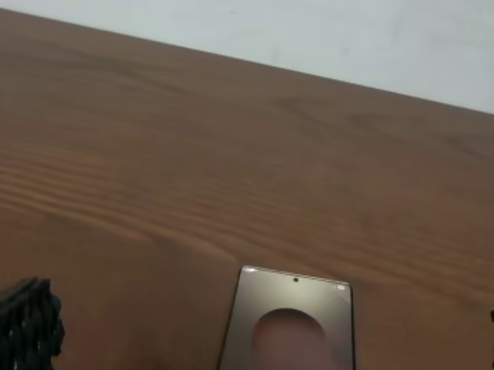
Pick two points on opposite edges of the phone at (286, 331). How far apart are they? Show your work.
Actual size ≈ 7.9 cm
Edges: (226, 331), (352, 331)
Size in pixels = 352 − 226 = 126 px
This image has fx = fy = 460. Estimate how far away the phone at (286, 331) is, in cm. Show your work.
Depth = focal length × actual size / size in pixels = 460 × 7.9 / 126 = 28.8 cm
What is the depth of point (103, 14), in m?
0.61
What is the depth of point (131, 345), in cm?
25.4
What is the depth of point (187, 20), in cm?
60.6
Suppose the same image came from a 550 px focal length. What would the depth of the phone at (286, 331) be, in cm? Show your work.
Depth = focal length × actual size / size in pixels = 550 × 7.9 / 126 = 34.5 cm
